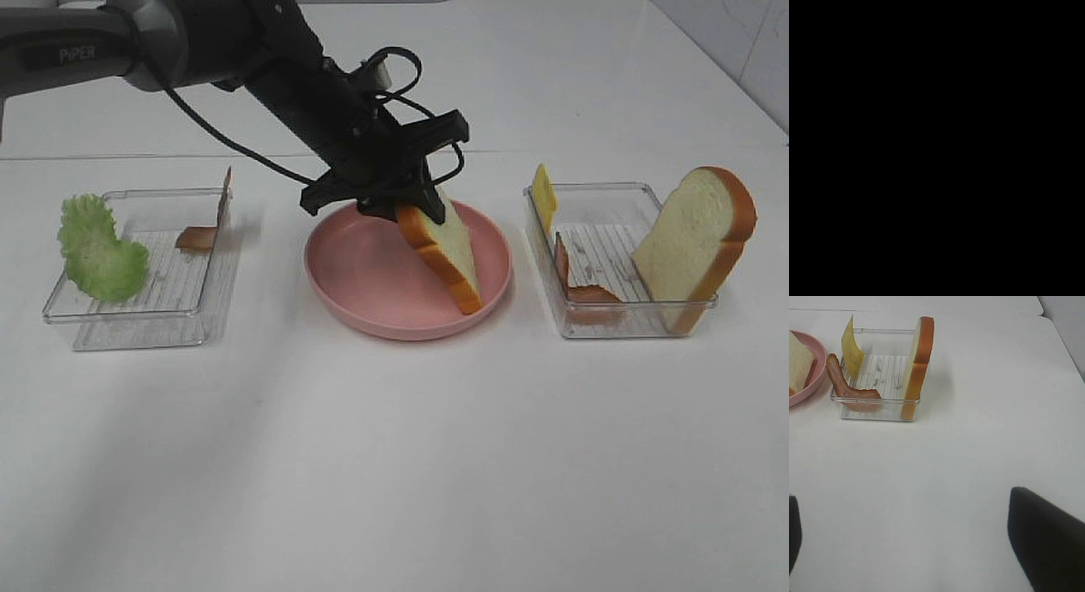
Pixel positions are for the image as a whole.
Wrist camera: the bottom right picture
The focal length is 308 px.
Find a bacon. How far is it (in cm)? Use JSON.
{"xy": [843, 390], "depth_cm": 45.2}
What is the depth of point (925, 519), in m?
0.370
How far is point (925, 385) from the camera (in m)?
0.531
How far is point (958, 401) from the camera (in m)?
0.504
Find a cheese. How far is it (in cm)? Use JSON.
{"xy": [851, 346], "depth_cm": 52.8}
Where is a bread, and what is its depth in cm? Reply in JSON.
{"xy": [918, 357], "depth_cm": 38.9}
